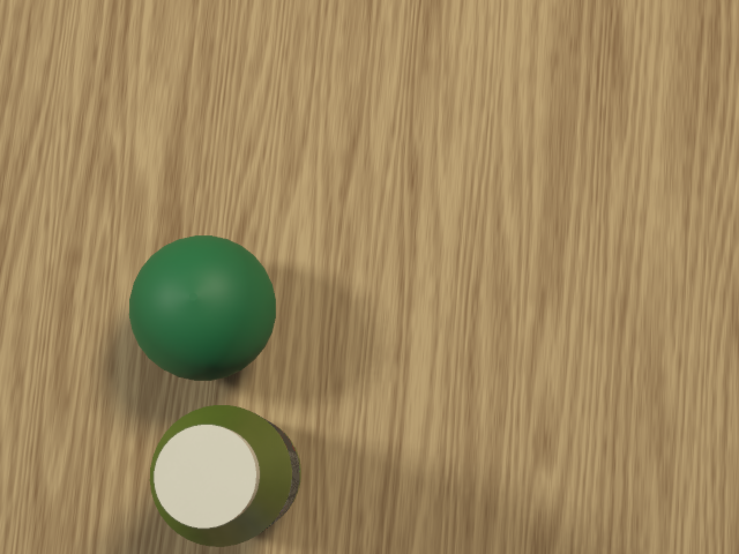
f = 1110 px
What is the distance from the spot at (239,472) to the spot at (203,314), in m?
0.092 metres
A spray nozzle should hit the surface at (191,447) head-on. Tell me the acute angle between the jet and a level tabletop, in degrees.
90 degrees
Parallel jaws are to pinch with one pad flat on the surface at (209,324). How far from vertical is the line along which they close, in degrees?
23 degrees
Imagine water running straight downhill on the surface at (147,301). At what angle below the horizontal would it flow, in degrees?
40 degrees
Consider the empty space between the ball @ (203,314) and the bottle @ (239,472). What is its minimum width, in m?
0.014 metres
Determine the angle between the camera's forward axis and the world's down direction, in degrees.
10 degrees
